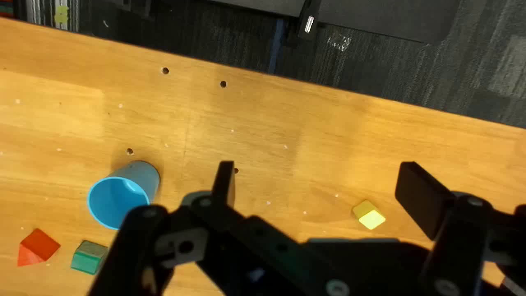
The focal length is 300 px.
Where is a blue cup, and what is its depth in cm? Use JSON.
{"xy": [125, 191], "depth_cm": 45.2}
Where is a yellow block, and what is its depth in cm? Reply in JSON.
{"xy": [370, 216], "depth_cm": 46.8}
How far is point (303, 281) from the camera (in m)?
0.069
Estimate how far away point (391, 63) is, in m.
1.182
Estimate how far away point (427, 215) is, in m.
0.132
